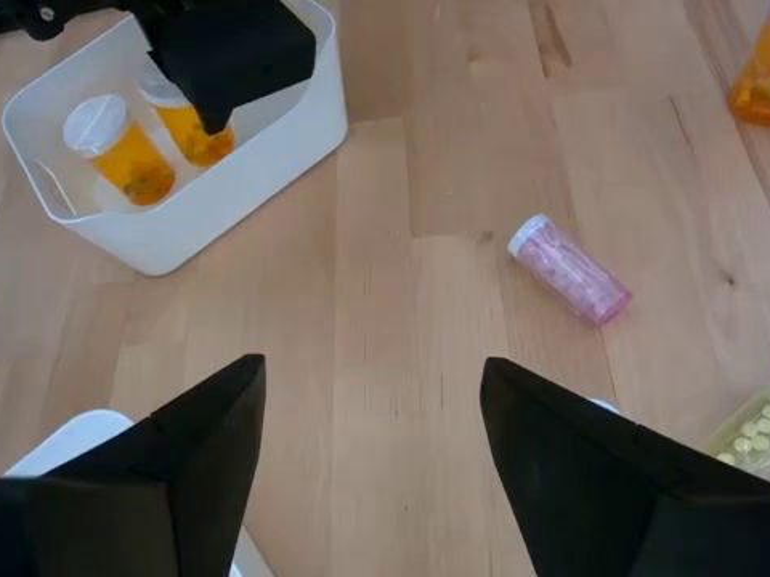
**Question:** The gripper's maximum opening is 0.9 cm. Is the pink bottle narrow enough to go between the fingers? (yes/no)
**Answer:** No

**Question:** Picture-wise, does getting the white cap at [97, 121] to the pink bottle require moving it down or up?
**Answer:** Down

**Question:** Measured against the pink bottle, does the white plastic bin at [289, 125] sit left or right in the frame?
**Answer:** Left

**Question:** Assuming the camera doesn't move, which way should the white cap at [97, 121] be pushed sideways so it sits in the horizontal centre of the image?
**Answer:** Right

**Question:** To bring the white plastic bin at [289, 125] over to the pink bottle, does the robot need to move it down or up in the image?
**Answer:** Down

